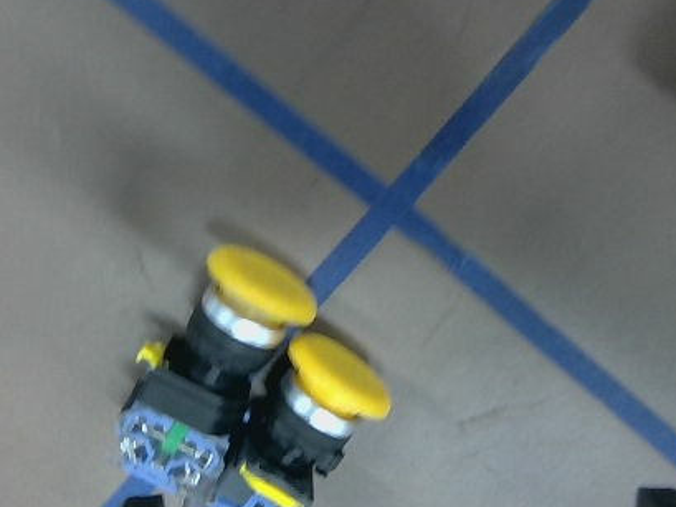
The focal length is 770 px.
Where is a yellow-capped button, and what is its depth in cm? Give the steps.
Location: (333, 375)
Opposite edges: (290, 347), (388, 412)
Size in pixels = sqrt((388 - 290)^2 + (412 - 347)^2) = 118 px
Actual size ≈ 3.7 cm
Depth = focal length * actual size / size in pixels = 770 * 3.7 / 118 = 24.1 cm
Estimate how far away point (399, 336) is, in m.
0.27
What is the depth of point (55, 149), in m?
0.25
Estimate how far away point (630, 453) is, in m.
0.28
